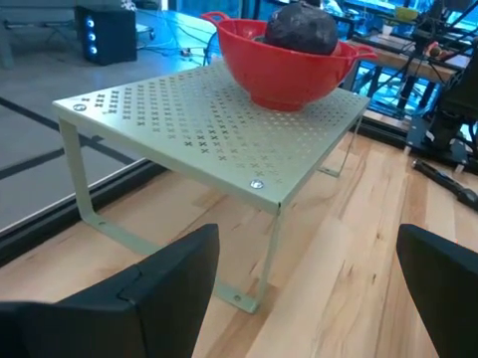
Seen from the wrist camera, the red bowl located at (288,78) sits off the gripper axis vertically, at 4.4 centimetres up.
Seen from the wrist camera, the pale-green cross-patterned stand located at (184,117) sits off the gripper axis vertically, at 1.1 centimetres up.
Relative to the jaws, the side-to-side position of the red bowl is 0.8 centimetres left.
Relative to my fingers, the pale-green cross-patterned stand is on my left.
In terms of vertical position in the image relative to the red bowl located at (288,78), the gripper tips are further down.
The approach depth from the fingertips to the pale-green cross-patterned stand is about 19.7 centimetres.
